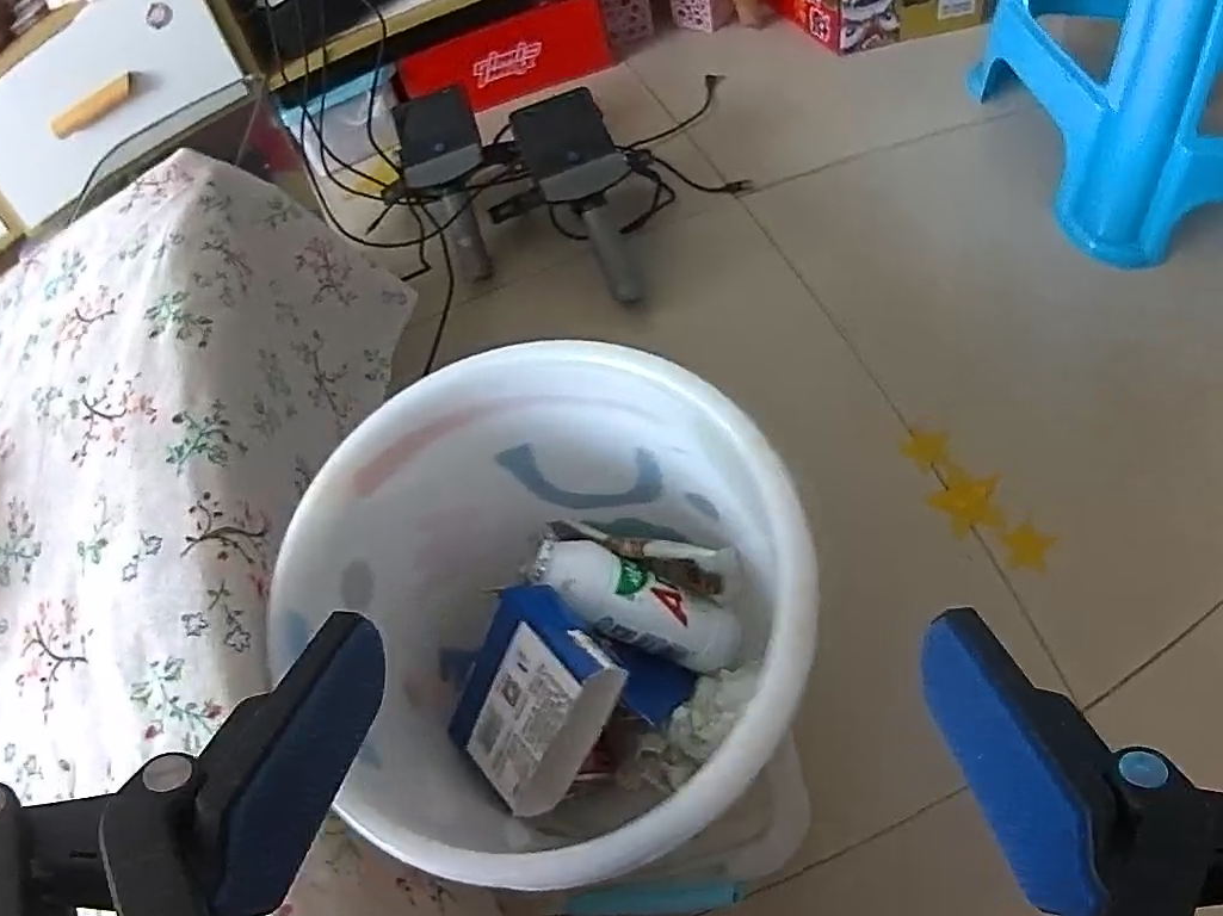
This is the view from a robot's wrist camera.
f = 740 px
Query: A graduated filter darkens the photo progressively toward its bottom edge. Which of the blue stool located at (1150, 148) or the white yogurt bottle located at (613, 594) gets darkened more?
Result: The white yogurt bottle
Query: If you cut out the blue stool located at (1150, 148) and the white yogurt bottle located at (613, 594) and pasted them in a row keeping their left-to-right order, which would be leftmost, the white yogurt bottle located at (613, 594) or the blue stool located at (1150, 148)?
Result: The white yogurt bottle
Query: If depth keying removed only the more distant of the blue stool located at (1150, 148) and the white yogurt bottle located at (613, 594), would the white yogurt bottle located at (613, 594) disappear from the picture?
Result: No
Query: Which way, left or right, should you tell someone standing in front of the camera and facing it to turn so the blue stool located at (1150, 148) is straight ahead?
Result: Left
